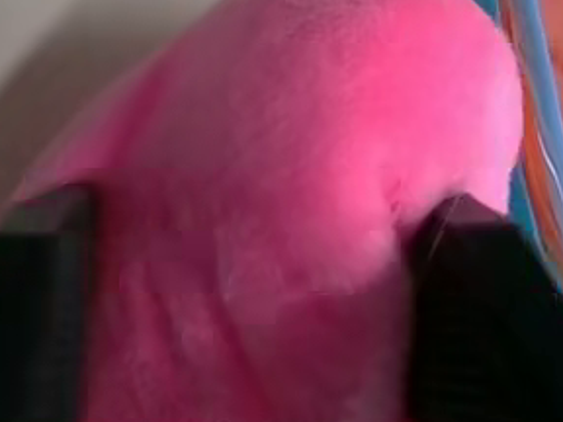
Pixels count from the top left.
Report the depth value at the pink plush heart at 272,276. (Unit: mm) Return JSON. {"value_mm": 82}
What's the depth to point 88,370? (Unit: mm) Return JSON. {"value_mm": 85}
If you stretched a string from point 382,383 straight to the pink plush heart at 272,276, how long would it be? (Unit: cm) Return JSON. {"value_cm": 1.6}
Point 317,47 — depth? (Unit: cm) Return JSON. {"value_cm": 8.3}
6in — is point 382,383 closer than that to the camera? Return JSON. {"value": true}
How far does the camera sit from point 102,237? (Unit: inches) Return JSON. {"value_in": 3.4}
